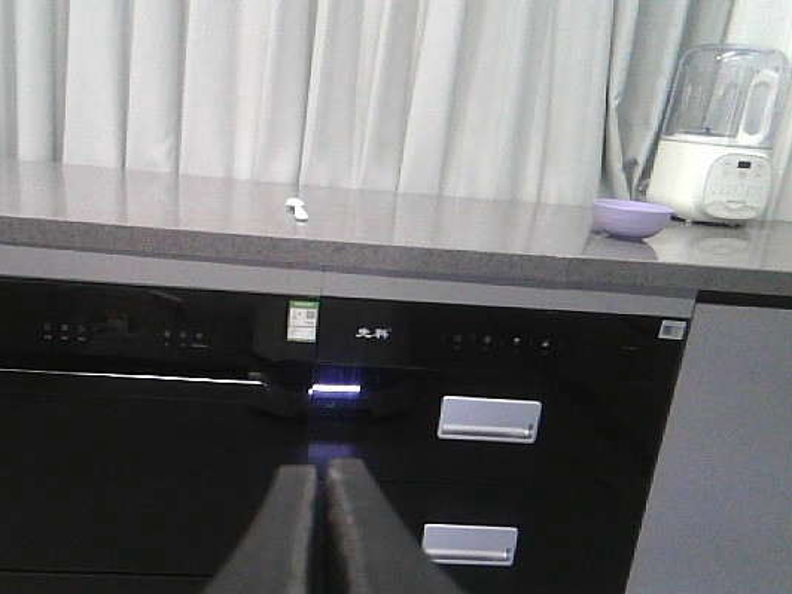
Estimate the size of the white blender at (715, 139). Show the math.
Actual size ≈ 36.9 cm
Edges: (704, 220), (729, 45)
Size in the image = √((729 − 704)² + (220 − 45)²) = 177 px
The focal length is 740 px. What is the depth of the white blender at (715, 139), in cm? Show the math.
Depth = focal length × actual size ÷ size in the image = 740 × 36.9 ÷ 177 = 154.3 cm
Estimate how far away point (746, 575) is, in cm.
131.7
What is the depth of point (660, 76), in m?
1.661
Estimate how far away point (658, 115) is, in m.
1.683
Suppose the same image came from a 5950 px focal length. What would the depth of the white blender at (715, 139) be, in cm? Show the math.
Depth = focal length × actual size ÷ size in the image = 5950 × 36.9 ÷ 177 = 1240.4 cm
